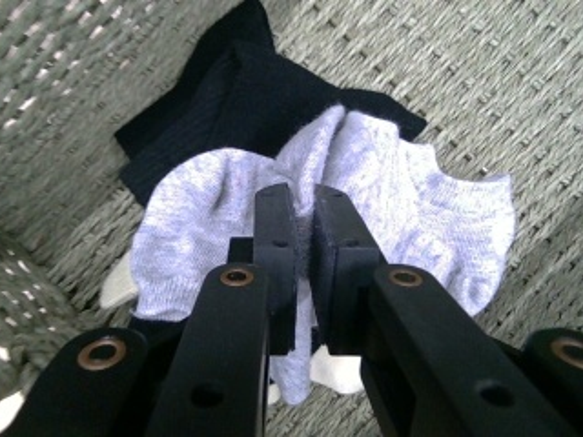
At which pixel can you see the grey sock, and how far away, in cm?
[432,210], 16.8 cm

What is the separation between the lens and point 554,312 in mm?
200

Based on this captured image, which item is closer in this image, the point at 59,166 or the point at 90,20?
the point at 90,20

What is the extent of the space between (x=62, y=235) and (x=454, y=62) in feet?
0.68

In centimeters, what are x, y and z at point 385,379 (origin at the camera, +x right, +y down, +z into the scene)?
(1.8, 3.0, 7.5)

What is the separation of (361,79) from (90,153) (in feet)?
0.45

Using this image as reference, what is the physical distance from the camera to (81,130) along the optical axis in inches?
7.24

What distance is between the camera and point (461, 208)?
16.6 centimetres

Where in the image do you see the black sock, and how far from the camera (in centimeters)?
(241, 90), 15.2 centimeters

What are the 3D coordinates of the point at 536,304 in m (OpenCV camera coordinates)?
(0.120, 0.042, 0.199)

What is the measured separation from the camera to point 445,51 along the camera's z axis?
19.7 centimetres

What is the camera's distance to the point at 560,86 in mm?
201

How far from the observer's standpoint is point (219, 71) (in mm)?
168

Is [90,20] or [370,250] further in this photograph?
[90,20]

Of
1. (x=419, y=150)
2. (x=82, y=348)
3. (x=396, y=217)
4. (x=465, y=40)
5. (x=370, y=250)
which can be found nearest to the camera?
(x=82, y=348)

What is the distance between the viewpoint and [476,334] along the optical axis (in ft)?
0.20

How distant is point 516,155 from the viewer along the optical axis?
7.84 inches

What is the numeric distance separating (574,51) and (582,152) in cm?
5.0

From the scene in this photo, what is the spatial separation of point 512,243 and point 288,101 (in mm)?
130
